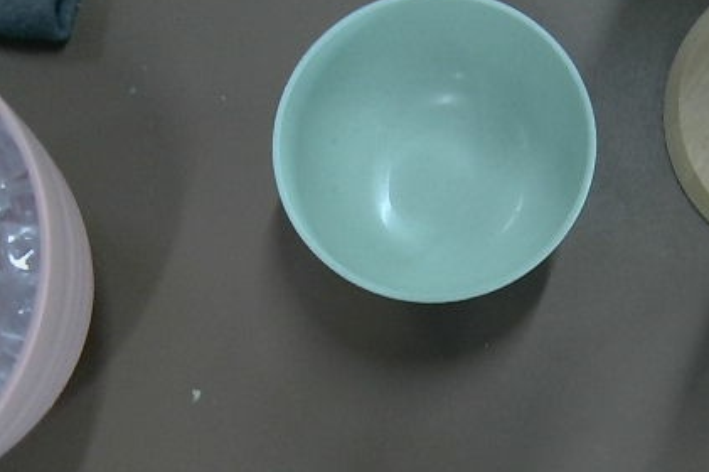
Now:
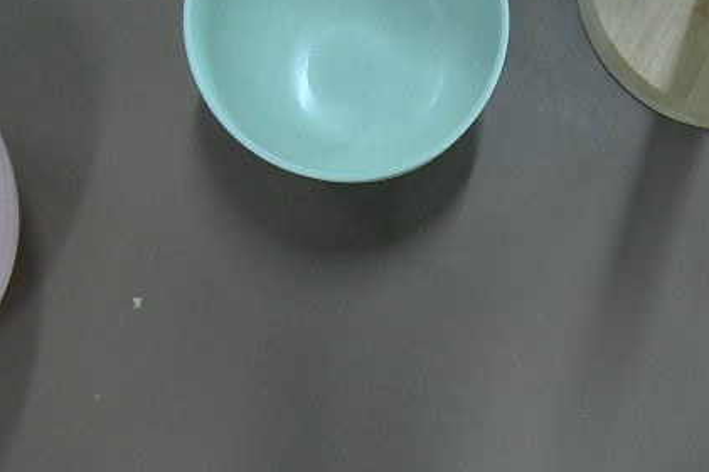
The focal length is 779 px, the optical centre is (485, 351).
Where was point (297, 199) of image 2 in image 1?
[365, 307]
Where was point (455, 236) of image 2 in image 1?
[521, 357]
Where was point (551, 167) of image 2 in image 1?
[625, 294]
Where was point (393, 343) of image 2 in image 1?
[448, 461]
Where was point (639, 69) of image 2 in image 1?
out of view
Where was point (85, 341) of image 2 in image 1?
[140, 432]
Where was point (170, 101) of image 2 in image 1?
[251, 201]
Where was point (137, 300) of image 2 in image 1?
[196, 393]
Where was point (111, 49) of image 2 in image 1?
[200, 147]
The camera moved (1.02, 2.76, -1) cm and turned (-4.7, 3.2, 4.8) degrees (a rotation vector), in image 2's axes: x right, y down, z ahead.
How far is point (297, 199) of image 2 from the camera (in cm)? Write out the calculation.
In image 1: (365, 307)
Lens distortion: small
Corrected for the turn = (365, 307) rotated by (4.7, -3.2, -4.8) degrees = (313, 254)
Shift in y = 254 - 199 = 55 px
Pixels from centre = 254 - 351 = -97 px
Depth = (focal length * move down - pixels from centre * move ahead) / shift = (779 * 2.76 - (-97) * (-1)) / 55 = (2150.04 - 97) / 55 = 2053.04 / 55 = 37.3 cm
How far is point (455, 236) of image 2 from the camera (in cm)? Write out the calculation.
In image 1: (521, 357)
Lens distortion: small
Corrected for the turn = (521, 357) rotated by (4.7, -3.2, -4.8) degrees = (475, 292)
Shift in y = 292 - 236 = 56 px
Pixels from centre = 292 - 351 = -59 px
Depth = (focal length * move down - pixels from centre * move ahead) / shift = (779 * 2.76 - (-59) * (-1)) / 56 = (2150.04 - 59) / 56 = 2091.04 / 56 = 37.3 cm
